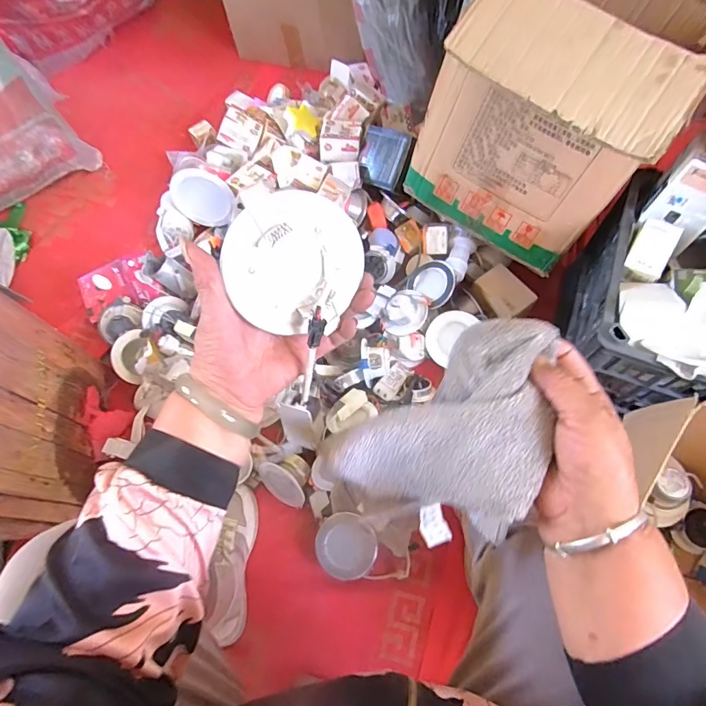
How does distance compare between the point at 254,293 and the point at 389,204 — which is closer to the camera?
the point at 254,293

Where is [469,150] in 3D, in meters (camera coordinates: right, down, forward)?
(0.193, -0.334, 0.731)

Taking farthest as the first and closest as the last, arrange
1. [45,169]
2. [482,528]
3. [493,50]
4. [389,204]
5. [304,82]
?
[304,82] → [45,169] → [389,204] → [493,50] → [482,528]

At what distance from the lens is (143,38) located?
1388mm

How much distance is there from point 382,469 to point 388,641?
507 mm

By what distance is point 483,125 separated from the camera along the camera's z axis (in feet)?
2.282

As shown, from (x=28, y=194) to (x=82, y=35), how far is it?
50.2 cm

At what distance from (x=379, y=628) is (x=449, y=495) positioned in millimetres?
517

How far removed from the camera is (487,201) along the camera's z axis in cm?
77.2

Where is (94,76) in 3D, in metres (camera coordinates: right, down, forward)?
(-0.791, -0.845, 1.355)

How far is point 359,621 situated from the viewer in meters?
0.723

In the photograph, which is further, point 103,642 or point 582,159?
point 582,159

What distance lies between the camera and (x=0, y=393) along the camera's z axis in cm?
56.9

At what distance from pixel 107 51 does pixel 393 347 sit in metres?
1.354

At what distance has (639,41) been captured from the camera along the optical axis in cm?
53.8

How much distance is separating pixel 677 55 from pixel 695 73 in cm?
3.2

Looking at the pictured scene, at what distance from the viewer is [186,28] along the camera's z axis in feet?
4.467

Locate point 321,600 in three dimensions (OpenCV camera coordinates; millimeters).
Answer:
(-53, 418, 748)

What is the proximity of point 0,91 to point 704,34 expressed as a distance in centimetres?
147.8

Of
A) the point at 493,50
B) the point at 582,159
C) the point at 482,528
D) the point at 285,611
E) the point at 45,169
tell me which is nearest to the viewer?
the point at 482,528

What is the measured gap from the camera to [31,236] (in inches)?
42.09

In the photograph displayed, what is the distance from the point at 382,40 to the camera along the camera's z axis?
100.2cm

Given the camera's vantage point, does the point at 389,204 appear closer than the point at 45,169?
Yes
